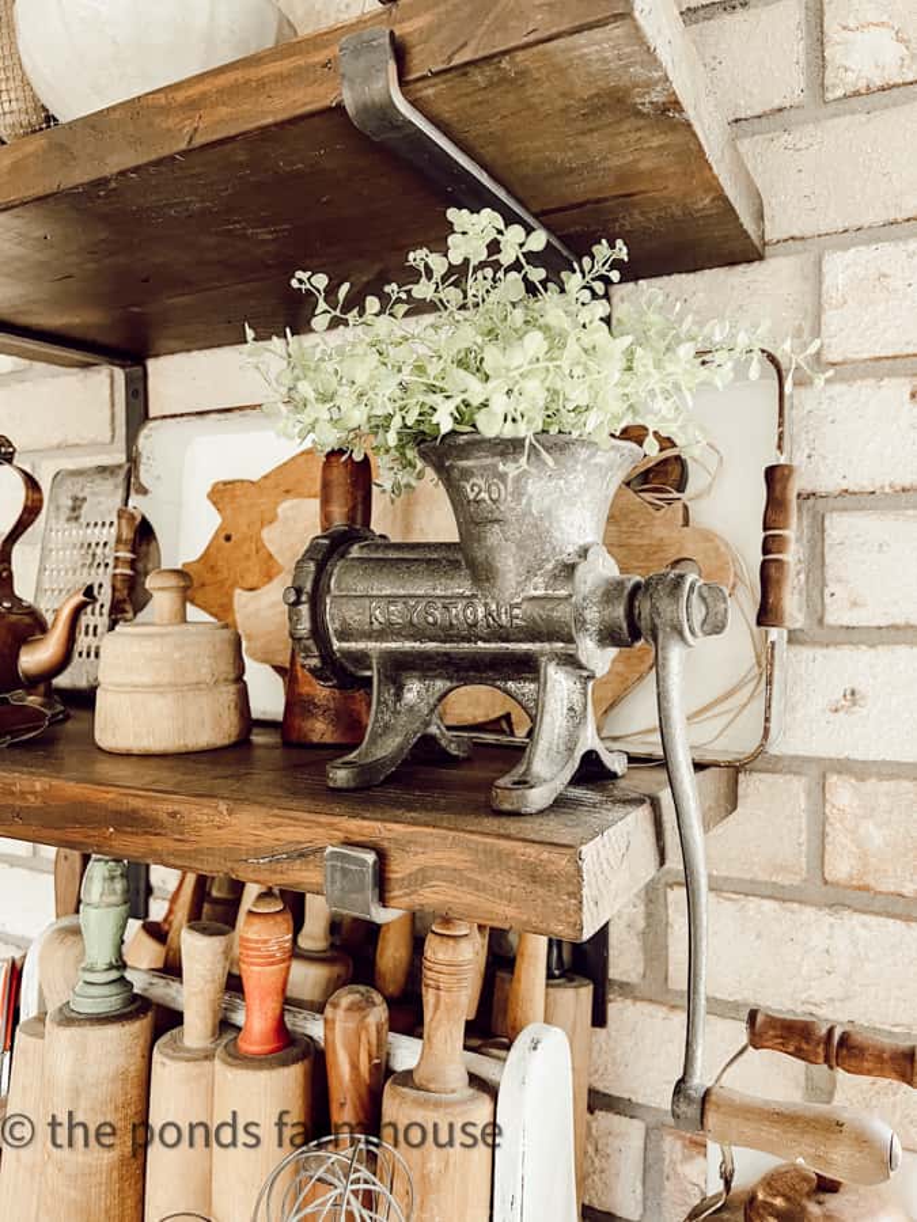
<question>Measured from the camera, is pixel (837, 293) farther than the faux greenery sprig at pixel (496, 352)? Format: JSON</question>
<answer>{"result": true}</answer>
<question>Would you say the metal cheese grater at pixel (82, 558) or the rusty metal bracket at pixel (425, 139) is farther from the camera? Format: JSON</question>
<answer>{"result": "metal cheese grater"}</answer>
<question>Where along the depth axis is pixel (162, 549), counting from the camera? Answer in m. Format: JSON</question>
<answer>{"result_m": 0.964}</answer>
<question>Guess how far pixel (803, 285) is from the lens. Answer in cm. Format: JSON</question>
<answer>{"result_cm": 78.0}</answer>
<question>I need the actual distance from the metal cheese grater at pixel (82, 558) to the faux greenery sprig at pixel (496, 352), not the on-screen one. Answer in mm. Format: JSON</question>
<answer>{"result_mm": 472}</answer>
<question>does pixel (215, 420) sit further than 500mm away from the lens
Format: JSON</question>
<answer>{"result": true}</answer>
